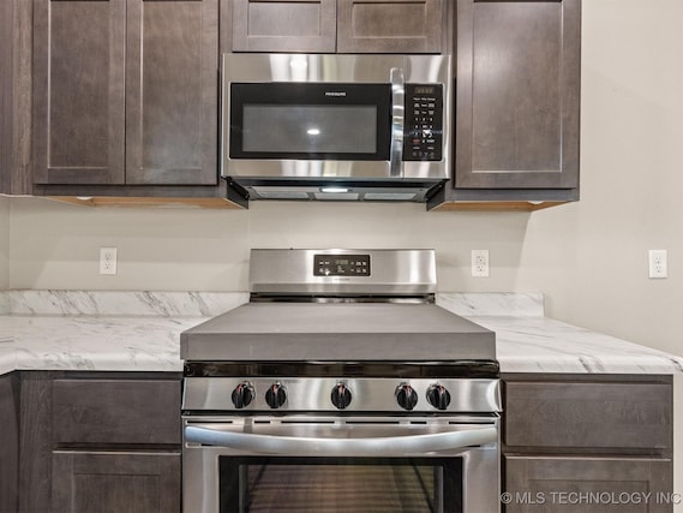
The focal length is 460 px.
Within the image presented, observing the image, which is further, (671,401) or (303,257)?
(303,257)

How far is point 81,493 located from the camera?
1.17 meters

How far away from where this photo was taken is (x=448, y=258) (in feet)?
6.28

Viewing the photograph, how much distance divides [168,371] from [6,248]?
1.22 meters

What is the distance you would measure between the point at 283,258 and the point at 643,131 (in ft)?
5.07

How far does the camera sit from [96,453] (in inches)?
45.9

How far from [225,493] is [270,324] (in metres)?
0.44

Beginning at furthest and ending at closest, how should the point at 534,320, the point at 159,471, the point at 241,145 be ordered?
the point at 534,320 > the point at 241,145 > the point at 159,471

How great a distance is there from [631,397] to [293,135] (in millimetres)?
1227

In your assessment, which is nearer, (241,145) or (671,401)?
(671,401)

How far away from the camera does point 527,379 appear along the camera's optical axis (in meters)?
1.19

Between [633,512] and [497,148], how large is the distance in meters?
1.10

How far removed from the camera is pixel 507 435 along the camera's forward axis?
1.18m

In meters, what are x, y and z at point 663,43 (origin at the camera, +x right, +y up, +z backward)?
(1.30, 0.86, -1.88)

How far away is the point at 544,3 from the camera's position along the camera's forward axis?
1.53m

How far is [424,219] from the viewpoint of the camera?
1.92 metres

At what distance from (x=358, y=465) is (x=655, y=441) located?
756 mm

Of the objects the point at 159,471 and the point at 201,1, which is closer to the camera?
the point at 159,471

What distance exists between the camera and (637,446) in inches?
46.3

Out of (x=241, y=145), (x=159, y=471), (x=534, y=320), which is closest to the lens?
(x=159, y=471)

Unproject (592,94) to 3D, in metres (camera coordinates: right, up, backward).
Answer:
(1.02, 0.66, -1.89)

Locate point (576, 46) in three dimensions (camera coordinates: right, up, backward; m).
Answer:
(0.77, 0.69, -1.52)

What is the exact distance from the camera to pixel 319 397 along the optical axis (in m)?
1.16
